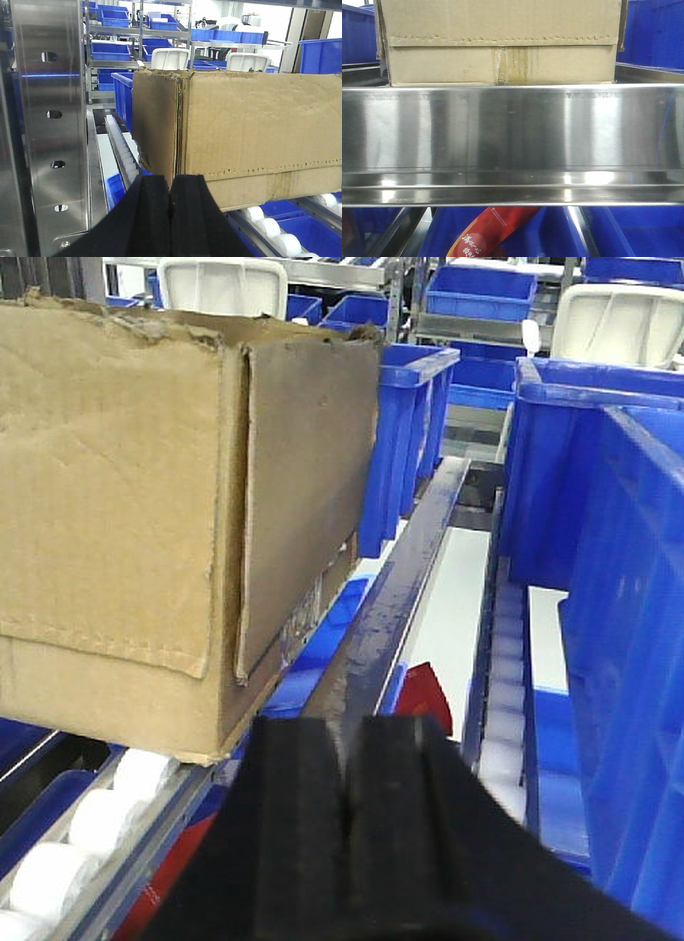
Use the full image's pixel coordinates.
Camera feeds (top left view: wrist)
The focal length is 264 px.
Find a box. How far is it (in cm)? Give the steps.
Position in the image: (251, 134)
Edges: (235, 208), (238, 72)
Apparent span = sqrt((238 - 235)^2 + (208 - 72)^2) = 136 px
Real span ≈ 19.5 cm
Distance = focal length * real span / apparent span = 264 * 19.5 / 136 = 37.9 cm
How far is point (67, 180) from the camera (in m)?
0.259
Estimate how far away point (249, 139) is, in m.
0.359
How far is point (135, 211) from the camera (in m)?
0.086
